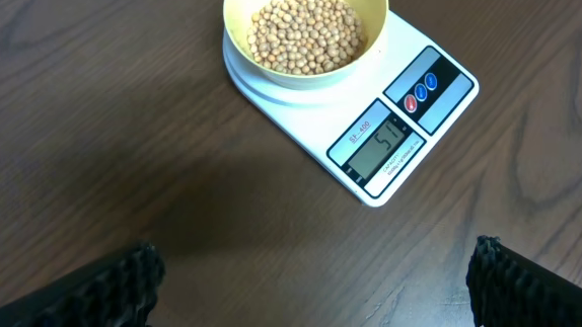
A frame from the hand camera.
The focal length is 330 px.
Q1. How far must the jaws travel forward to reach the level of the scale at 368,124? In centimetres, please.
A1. about 18.1 centimetres

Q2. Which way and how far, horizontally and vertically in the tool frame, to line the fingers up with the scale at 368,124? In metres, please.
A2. 0.042 metres to the right / 0.032 metres down

